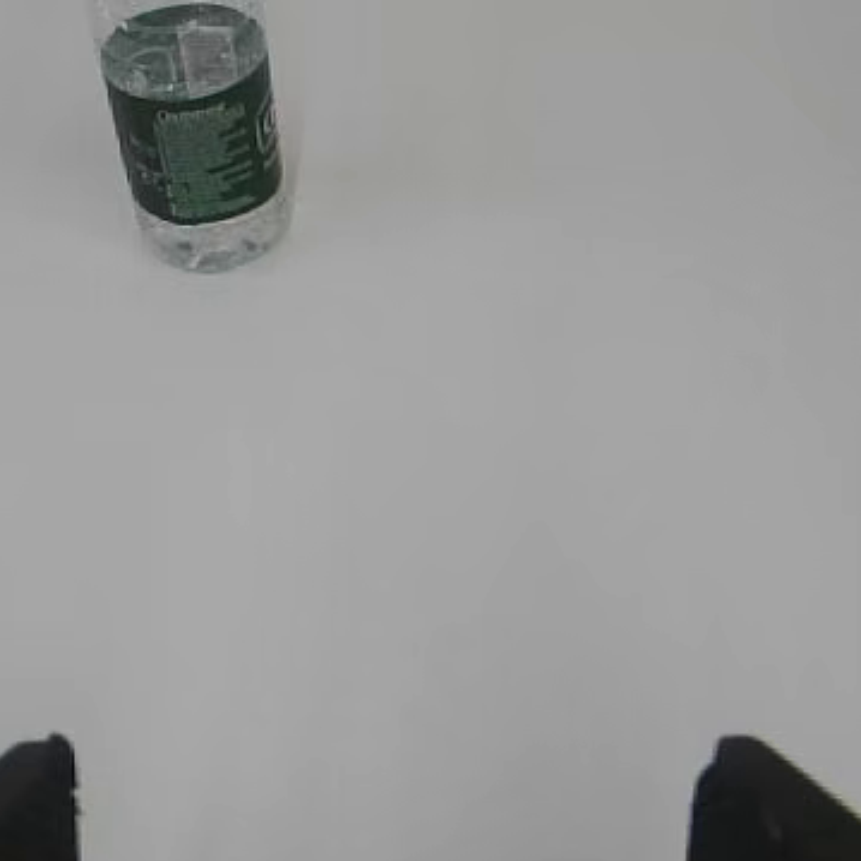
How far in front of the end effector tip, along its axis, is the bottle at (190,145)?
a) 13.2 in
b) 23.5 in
a

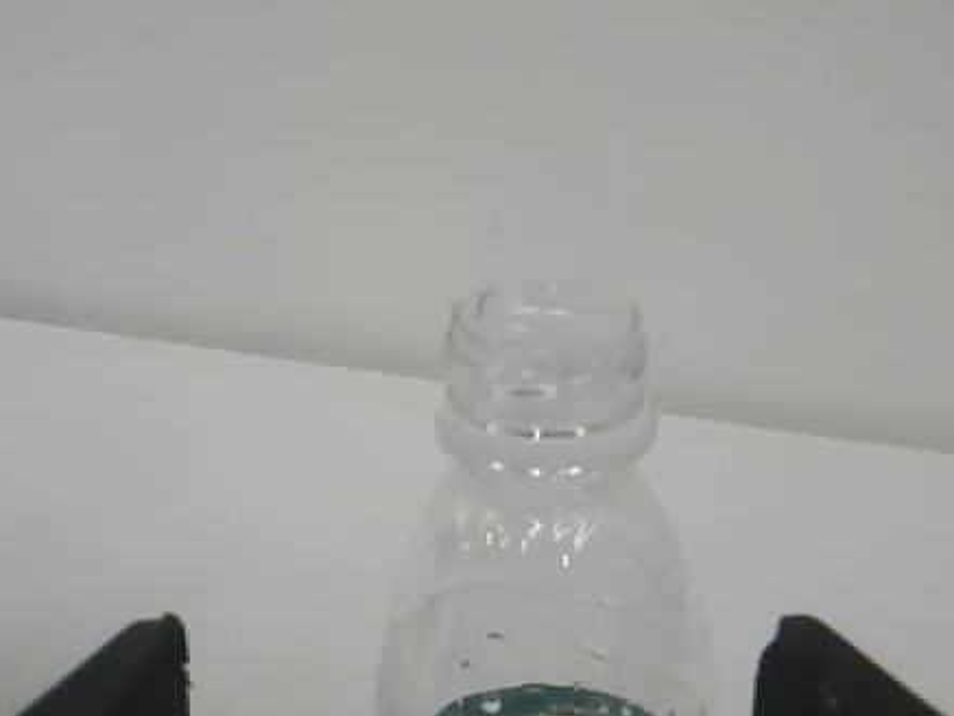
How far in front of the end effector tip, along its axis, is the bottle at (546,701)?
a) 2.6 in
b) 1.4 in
a

